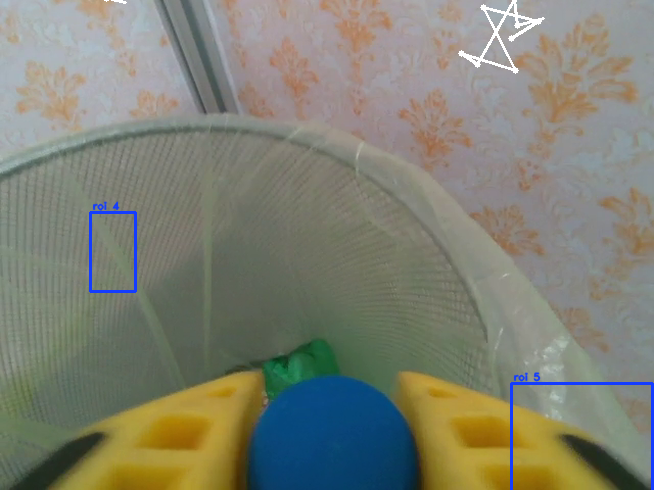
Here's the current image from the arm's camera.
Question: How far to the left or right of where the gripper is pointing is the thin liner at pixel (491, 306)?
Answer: right 4.3 centimetres

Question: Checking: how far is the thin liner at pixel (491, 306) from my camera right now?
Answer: about 10.7 centimetres

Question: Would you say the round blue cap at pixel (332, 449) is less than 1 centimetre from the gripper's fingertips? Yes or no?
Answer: no

